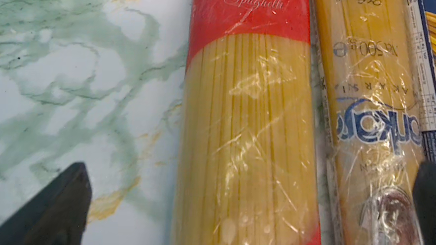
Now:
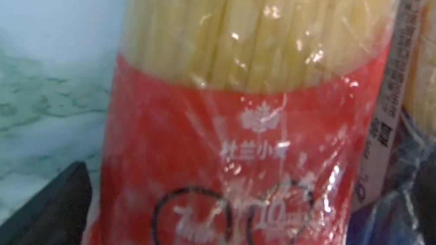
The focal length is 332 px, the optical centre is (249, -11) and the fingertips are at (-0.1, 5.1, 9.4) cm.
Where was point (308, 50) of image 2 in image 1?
[267, 242]
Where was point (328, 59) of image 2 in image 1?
out of view
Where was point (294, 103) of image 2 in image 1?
out of view
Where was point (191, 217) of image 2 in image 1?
out of view
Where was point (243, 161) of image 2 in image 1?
out of view
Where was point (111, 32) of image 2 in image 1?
out of view
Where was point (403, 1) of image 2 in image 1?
[330, 198]
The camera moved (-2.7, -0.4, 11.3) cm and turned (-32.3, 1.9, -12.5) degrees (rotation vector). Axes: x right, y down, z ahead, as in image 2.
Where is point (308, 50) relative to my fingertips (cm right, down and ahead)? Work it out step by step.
In image 1: (267, 242)
Lens distortion: small
Without the rotation = (267, 242) rotated by (32.3, -1.9, 12.5) degrees = (227, 17)
Parallax in x = 227 - 308 = -81 px
Pixels from centre = 227 - 249 = -22 px
Depth = (focal length · move right - pixels from centre · move ahead) / parallax = (332 · (-2.7) - (-22) · 11.3) / (-81) = (-896.4 - (-248.6)) / (-81) = -647.8 / (-81) = 8.0 cm
Right of the camera = (x - centre x) · depth / focal length = (308 - 249) · 8.0 / 332 = 1.4 cm
Down from the camera = (y - centre y) · depth / focal length = (50 - (-11)) · 8.0 / 332 = 1.5 cm
From the fingertips = (right, down, depth) - fingertips = (1.4, 1.5, 8.0) - (-0.1, 5.1, 9.4) = (1.5, -3.6, -1.4) cm
Between the fingers? no
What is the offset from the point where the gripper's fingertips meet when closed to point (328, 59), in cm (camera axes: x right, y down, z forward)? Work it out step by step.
In image 1: out of view, so can't triangulate
Estimated depth ≈ 8.8 cm
Right of the camera ≈ 2.1 cm
Down from the camera ≈ 1.7 cm
From the fingertips = (right, down, depth) - fingertips = (2.1, 1.7, 8.8) - (-0.1, 5.1, 9.4) = (2.2, -3.4, -0.6) cm
Between the fingers? no
